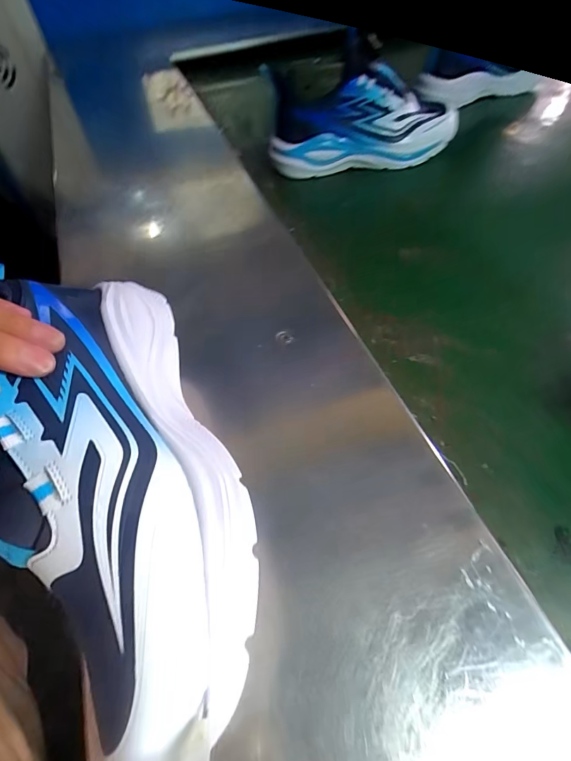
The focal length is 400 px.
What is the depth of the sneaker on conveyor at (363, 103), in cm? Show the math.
Endpoints: (274, 113), (458, 113)
Real span ≈ 25.6 cm
Span in pixels = 458 − 274 = 184 px
Distance from the camera = focal length × real span / span in pixels = 400 × 25.6 / 184 = 55.7 cm
